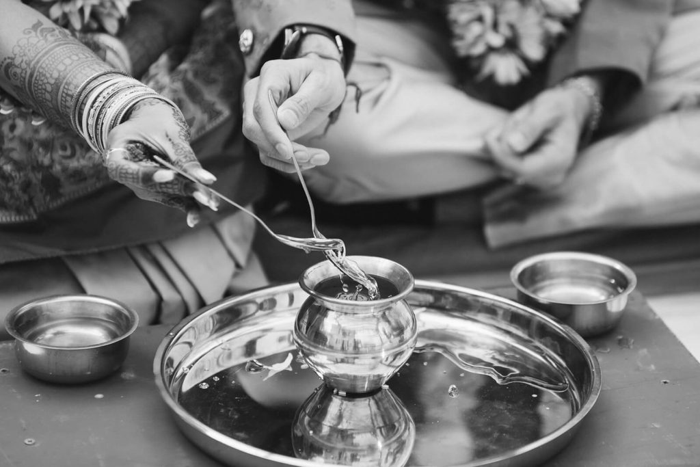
(1) What depth does the camera see the gold bracelet seen at <591, 97> at, in centimetres?
Solution: about 153.6 cm
(2) Estimate the camera's range to the wristwatch seen at <311, 29>. [centimetres]
Solution: about 124.6 cm
(3) Is the second small silver bowl seen at <71, 337> at less than 72 cm from the camera?
Solution: no
(4) Compared with the surface at <260, 398>, is the surface at <36, 264> farther from the camera?
Solution: yes
(5) Taking the silver kalash pot seen at <356, 325> as the closer one, how much farther is the surface at <444, 194>, in centimetres?
Solution: about 61.4 cm
(6) Can you tell how far the surface at <325, 78> is from the camera, in centimetres?
Solution: about 114.6 cm
(7) Roughly how far is the wristwatch seen at <311, 29> from the second small silver bowl seen at <71, 337> in the actual scene, in centimetres?
Solution: about 37.0 cm
